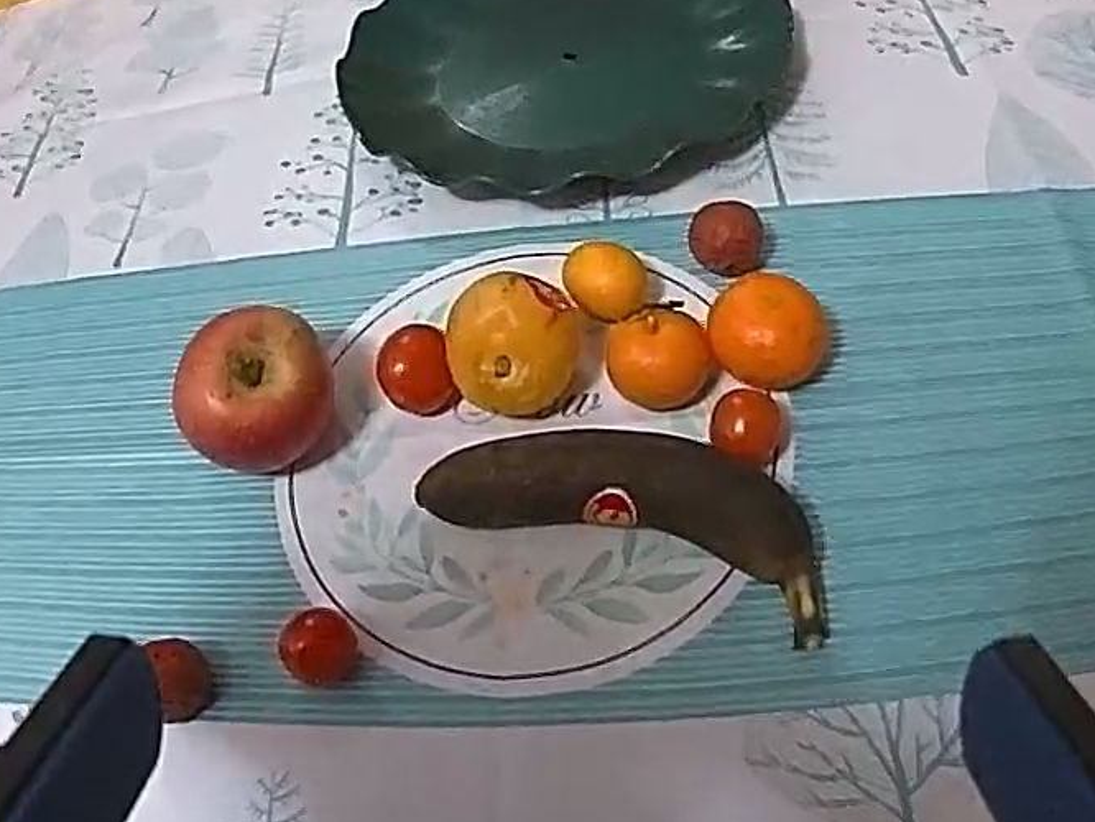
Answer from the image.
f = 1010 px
**Suppose the blackened banana leans over sideways onto the red apple. Which side of the blackened banana should be propped, left or right, camera's view? Answer in JSON.**
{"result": "left"}

**In the picture, is moving to the red apple from the centre a move towards or away from the left edge? Answer in JSON.**
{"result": "towards"}

**Scanning the photo from the right edge inward, does the small red fruit at [181, 678] show up earlier than the yellow-orange fruit at [513, 346]? Answer in JSON.**
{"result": "no"}

**After img = np.fliplr(img), which side of the small red fruit at [181, 678] is the blackened banana on, left or right? Answer in JSON.**
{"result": "left"}

